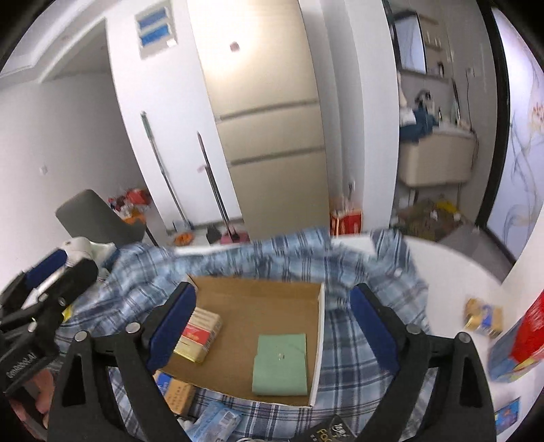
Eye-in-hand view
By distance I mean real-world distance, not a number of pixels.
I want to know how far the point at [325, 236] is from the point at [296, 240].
64 millimetres.
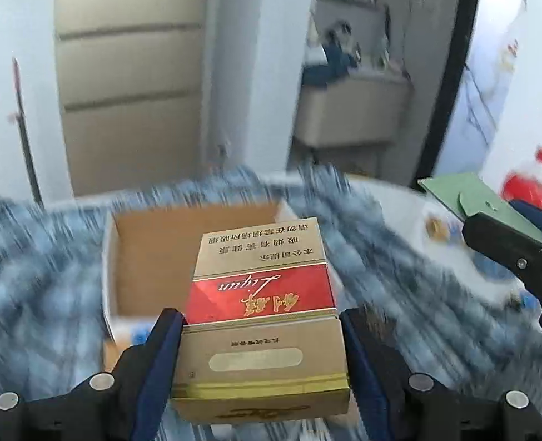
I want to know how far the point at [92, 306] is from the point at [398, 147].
2258 millimetres.
